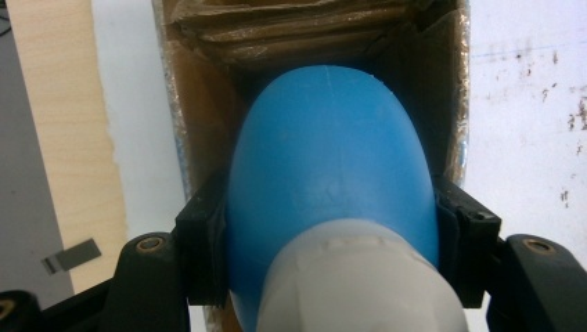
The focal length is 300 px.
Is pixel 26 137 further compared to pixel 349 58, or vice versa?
pixel 26 137

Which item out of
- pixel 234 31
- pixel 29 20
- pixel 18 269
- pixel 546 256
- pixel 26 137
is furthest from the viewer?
pixel 18 269

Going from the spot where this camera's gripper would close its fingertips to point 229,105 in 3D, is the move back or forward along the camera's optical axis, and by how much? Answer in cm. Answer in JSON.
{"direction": "forward", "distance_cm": 5.6}

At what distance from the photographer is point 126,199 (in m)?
0.29

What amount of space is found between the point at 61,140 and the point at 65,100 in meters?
0.04

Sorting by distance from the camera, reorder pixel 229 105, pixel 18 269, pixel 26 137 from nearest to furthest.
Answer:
1. pixel 229 105
2. pixel 26 137
3. pixel 18 269

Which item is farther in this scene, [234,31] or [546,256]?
[234,31]

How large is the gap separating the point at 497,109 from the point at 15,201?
4.430 feet

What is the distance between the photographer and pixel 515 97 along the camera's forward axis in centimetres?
26.7

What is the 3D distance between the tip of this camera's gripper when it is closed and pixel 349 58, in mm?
110

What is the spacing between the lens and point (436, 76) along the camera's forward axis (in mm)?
115

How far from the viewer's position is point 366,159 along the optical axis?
75 millimetres

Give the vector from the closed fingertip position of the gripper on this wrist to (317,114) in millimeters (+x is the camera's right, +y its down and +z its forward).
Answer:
(-3, -21, -33)

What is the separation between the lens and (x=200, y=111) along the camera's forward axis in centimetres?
12.6

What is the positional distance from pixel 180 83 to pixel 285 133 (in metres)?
0.06

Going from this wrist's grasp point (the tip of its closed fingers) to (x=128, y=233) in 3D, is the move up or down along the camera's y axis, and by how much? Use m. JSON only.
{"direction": "down", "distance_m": 0.060}

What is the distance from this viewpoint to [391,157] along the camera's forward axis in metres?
0.08

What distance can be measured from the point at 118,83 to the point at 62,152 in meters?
0.10

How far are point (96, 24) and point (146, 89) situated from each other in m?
0.07

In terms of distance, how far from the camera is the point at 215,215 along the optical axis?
7.6 cm

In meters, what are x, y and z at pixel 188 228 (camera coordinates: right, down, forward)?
(-0.025, 0.015, 0.072)

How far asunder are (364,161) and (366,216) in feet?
0.05

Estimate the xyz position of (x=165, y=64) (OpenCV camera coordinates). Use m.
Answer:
(-0.046, -0.036, 0.107)

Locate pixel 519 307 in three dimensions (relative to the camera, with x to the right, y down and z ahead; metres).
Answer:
(0.045, 0.028, 0.059)

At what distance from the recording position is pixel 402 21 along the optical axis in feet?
0.45

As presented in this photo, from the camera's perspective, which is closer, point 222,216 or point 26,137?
point 222,216

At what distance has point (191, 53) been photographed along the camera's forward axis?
124mm
